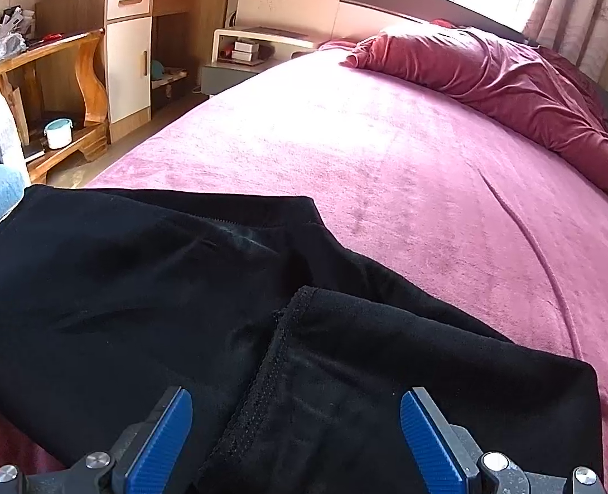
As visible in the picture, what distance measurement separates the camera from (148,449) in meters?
0.070

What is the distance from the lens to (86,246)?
0.217 metres

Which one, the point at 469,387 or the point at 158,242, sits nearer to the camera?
the point at 469,387

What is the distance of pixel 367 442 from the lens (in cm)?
15.0

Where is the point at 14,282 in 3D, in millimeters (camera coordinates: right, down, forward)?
(-213, 16, 186)

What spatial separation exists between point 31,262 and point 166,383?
155 mm

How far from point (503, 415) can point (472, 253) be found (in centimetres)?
18.7

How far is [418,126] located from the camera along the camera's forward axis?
1.929ft

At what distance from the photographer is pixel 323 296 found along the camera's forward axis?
19.6cm

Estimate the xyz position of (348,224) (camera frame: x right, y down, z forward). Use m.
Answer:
(0.041, -0.020, 0.311)

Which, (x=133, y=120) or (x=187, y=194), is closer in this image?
(x=187, y=194)

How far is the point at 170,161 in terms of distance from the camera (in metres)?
0.366

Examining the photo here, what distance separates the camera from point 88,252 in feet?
0.706

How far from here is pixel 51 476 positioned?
0.053 metres

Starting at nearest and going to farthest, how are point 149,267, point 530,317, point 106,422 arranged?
point 106,422 < point 149,267 < point 530,317

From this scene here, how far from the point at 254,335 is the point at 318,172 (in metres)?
0.229

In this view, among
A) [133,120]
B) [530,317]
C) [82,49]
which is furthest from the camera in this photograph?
[133,120]

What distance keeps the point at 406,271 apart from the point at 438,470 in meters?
0.216

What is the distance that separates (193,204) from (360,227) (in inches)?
5.87

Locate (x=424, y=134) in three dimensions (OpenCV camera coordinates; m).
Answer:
(0.211, -0.204, 0.560)

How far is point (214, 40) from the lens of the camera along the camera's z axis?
145.0 cm

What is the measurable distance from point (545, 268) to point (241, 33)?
164.5 centimetres

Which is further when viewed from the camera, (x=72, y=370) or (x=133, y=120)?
(x=133, y=120)
